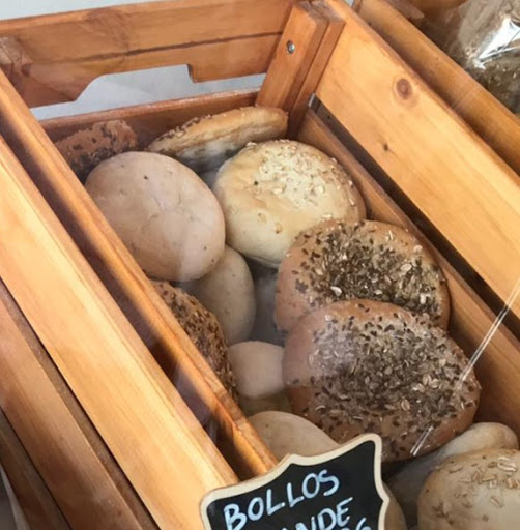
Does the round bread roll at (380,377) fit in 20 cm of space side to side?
Yes

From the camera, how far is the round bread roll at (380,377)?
0.878 m

